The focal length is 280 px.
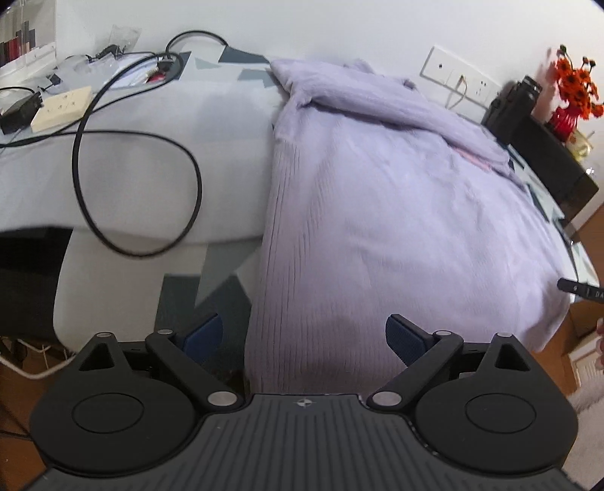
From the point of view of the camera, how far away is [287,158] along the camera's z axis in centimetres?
25.3

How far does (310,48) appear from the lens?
513 millimetres

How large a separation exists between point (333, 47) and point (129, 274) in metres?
0.62

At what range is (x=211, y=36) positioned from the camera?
0.45m

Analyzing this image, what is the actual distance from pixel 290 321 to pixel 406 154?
28.9cm

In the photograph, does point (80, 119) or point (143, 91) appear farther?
point (143, 91)

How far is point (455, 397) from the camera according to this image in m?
0.06

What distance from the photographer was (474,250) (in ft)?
0.82

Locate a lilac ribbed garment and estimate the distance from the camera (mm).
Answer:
(377, 211), 258 mm

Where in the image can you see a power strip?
[62, 107]

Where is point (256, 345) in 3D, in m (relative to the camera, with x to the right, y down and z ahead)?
(-0.027, 0.056, 0.156)

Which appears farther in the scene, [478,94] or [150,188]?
[478,94]

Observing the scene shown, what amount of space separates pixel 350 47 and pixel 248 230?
559 mm

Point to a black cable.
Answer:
(132,188)

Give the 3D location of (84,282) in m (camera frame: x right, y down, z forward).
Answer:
(-0.157, 0.024, 0.156)

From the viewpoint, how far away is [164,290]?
0.17 m

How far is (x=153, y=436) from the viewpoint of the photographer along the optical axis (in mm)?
43

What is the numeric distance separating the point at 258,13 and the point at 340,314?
23.65 inches

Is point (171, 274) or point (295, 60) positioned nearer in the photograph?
point (171, 274)

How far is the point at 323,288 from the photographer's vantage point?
18.9cm
